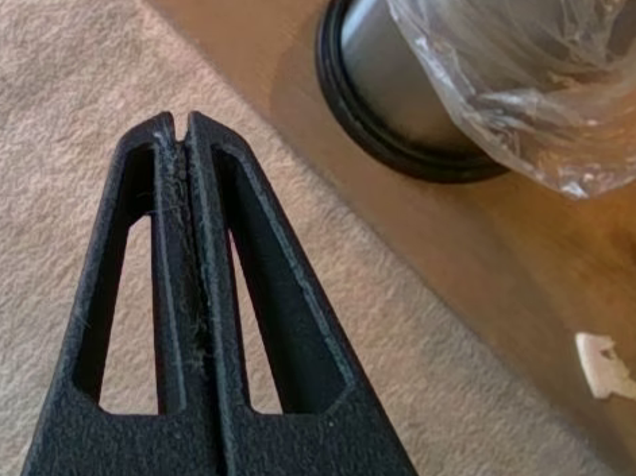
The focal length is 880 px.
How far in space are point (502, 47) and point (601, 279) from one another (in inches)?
12.92

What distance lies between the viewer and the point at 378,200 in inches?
32.36

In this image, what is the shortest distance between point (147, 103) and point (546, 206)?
371 mm

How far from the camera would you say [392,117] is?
802mm

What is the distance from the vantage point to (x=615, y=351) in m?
0.840

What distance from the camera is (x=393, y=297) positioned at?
0.798 metres

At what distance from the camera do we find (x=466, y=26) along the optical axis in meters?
0.602

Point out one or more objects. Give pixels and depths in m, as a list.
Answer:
- small white scrap (606, 364): 0.834 m

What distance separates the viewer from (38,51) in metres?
0.771

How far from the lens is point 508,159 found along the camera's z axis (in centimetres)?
62.2

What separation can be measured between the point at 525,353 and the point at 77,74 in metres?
0.460

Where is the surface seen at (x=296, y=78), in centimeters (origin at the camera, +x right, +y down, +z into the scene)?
(-2.4, -14.8, 83.5)

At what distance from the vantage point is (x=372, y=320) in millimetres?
786

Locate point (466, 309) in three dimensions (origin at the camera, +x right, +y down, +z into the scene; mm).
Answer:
(120, 61, 814)

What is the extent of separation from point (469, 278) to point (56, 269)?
0.360 m
